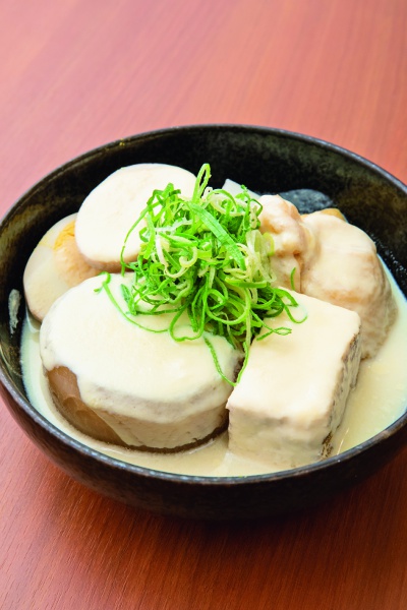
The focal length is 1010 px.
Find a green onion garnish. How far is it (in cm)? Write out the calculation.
Pixel: (206, 267)
Endpoints: (155, 190), (254, 337)
Span in the image = √((254 − 155)² + (337 − 190)²) = 177 px
True span ≈ 5.4 cm
Depth = focal length × true span ÷ span in the image = 1010 × 5.4 ÷ 177 = 30.8 cm
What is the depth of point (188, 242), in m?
0.31
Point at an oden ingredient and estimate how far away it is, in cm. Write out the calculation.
Pixel: (131, 373)
Endpoints: (42, 324), (225, 424)
Span in the image = √((225 − 42)² + (424 − 324)²) = 209 px
True span ≈ 6.1 cm
Depth = focal length × true span ÷ span in the image = 1010 × 6.1 ÷ 209 = 29.5 cm
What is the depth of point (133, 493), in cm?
27.4
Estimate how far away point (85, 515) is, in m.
0.31
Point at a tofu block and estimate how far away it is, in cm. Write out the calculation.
Pixel: (296, 386)
Endpoints: (257, 460), (337, 307)
Span in the image = √((337 − 257)² + (460 − 307)²) = 173 px
True span ≈ 5.0 cm
Depth = focal length × true span ÷ span in the image = 1010 × 5.0 ÷ 173 = 29.2 cm
